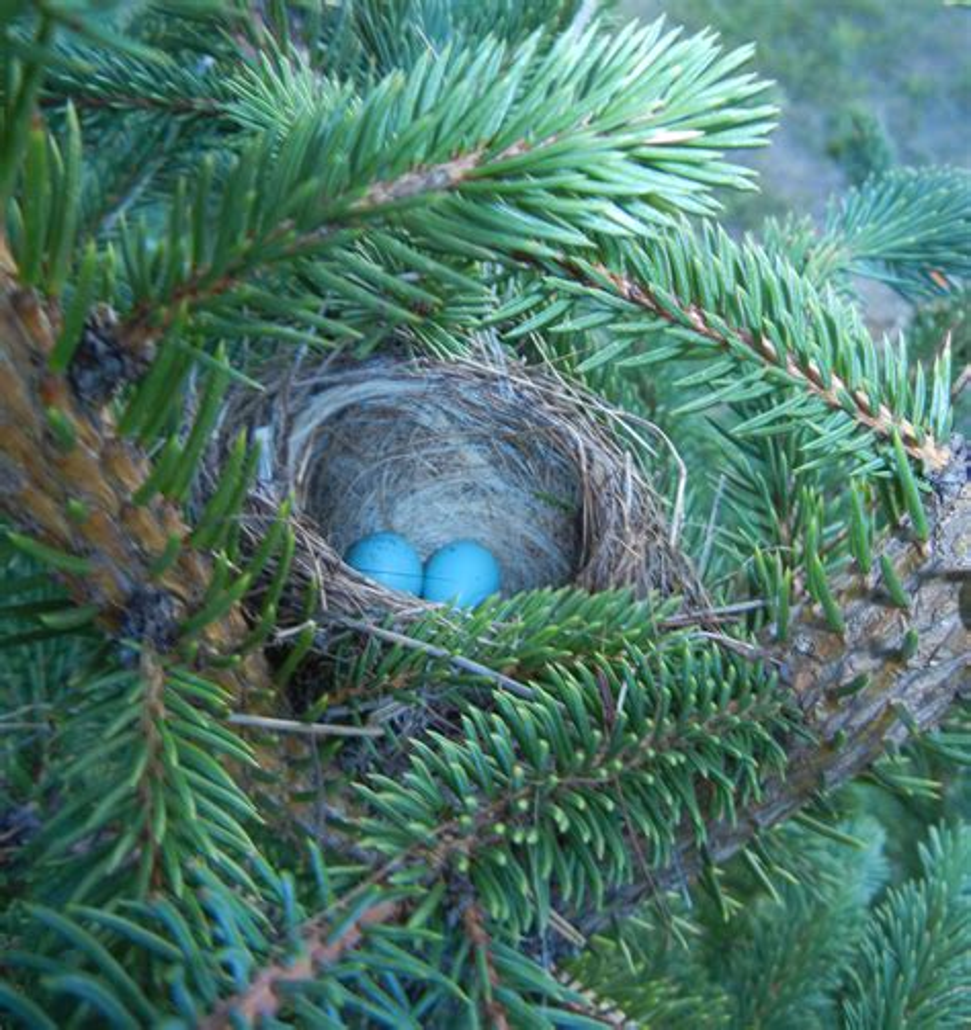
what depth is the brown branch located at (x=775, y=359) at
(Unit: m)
Around 0.341 m.

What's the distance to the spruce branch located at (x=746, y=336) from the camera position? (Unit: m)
Around 0.341 m.

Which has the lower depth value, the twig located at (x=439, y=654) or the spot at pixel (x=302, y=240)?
The spot at pixel (x=302, y=240).

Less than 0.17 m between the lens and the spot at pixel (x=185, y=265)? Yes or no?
No.

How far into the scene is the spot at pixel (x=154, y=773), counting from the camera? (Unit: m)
Around 0.290 m.

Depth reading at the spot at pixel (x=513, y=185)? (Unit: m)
Around 0.274 m.

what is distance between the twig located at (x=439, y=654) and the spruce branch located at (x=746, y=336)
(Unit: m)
Around 0.092 m.

